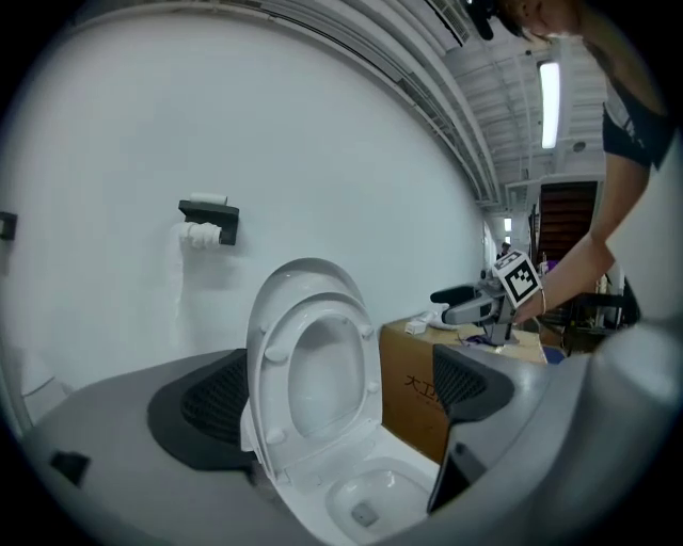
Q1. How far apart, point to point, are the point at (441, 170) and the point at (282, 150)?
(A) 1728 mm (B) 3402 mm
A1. (A)

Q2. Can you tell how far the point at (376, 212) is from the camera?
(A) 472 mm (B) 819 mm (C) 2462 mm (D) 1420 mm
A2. (B)

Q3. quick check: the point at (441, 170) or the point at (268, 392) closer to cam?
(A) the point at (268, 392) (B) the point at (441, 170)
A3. (A)

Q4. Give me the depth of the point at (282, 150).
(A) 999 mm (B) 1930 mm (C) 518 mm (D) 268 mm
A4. (C)

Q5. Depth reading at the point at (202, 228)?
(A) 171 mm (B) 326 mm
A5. (B)

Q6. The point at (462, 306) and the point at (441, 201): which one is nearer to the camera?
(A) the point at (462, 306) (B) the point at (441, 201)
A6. (A)

